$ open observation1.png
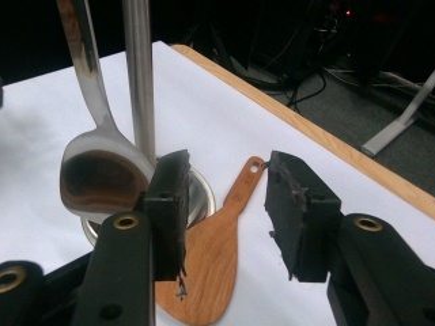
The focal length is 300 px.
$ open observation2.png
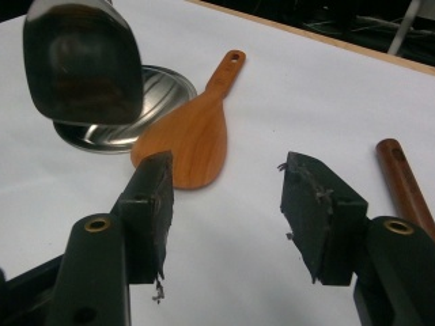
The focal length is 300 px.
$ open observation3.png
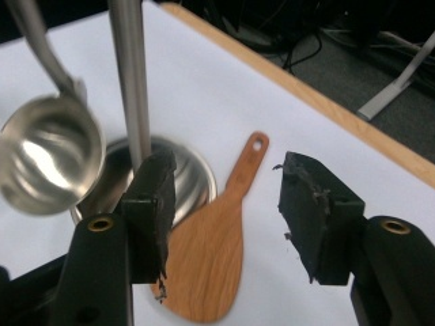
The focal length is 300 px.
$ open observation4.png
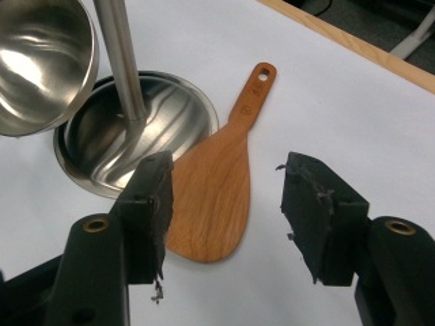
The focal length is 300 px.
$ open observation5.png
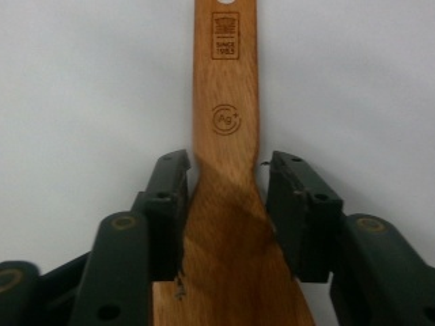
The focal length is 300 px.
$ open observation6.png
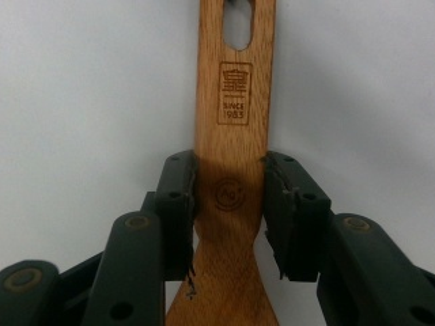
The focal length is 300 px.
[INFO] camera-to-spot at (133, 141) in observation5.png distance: 4.5 inches
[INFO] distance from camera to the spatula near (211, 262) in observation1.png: 11.4 inches
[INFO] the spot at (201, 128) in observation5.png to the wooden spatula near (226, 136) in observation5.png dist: 0.4 inches
